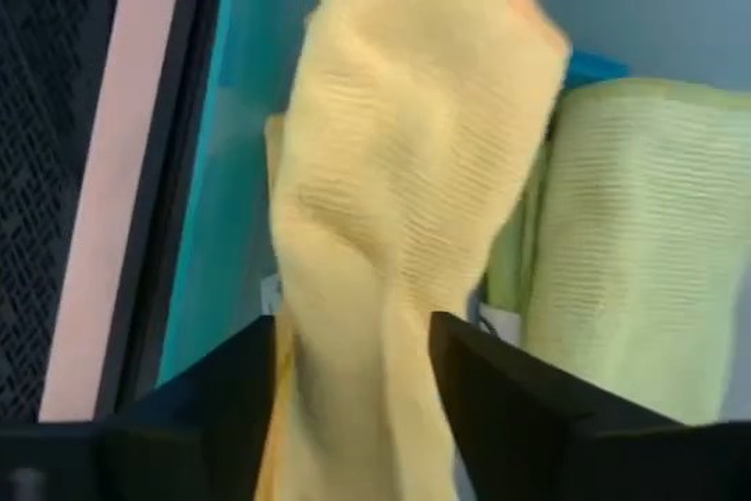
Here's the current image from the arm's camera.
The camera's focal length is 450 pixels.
gap between jaw tips and the lime green towel at [619, 238] (mm)? No need to be exact. 82
Break down the path from the hand to the folded yellow towel at [397, 251] into its three gripper-frame parts. (Unit: mm) No need to be exact. Count right and up and forward as positive. 12, 17, 13
